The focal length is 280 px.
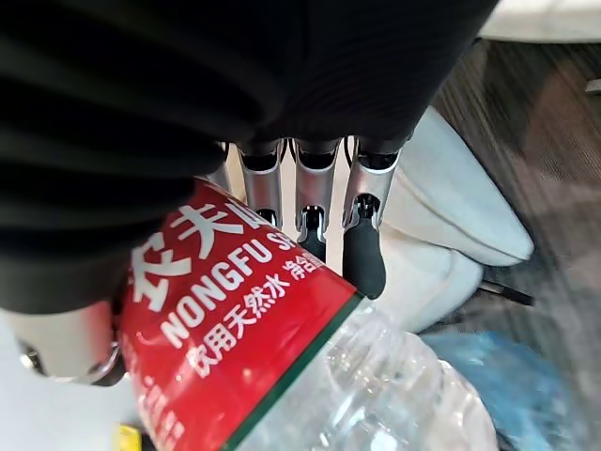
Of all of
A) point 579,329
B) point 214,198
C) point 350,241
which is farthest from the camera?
point 579,329

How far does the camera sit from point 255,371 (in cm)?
6.6

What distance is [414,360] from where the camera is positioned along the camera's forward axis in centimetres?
7.3

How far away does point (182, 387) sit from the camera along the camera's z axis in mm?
69

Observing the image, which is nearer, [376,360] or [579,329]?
[376,360]

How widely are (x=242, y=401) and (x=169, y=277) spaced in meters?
0.036

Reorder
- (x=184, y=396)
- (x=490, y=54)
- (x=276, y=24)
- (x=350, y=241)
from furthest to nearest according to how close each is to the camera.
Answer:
(x=490, y=54), (x=350, y=241), (x=184, y=396), (x=276, y=24)

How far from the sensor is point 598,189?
47.0 cm

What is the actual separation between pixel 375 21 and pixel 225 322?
0.237ft

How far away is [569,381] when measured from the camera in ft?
1.481

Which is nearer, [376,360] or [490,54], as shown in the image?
[376,360]

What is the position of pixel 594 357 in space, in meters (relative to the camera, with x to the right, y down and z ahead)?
(0.478, 0.189, 0.433)

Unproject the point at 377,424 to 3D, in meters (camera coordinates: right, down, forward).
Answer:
(0.020, 0.042, 0.064)

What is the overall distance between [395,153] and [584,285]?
569 mm

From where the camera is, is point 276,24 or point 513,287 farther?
point 513,287

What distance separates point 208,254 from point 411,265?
0.329 meters

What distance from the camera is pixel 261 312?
0.072m

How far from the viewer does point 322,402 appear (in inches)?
2.54

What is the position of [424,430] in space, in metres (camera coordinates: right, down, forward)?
(0.031, 0.045, 0.066)

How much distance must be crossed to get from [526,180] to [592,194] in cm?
10.6

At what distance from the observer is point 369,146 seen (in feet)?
0.378

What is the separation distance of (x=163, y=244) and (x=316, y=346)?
50 millimetres

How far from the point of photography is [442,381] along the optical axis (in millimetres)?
72
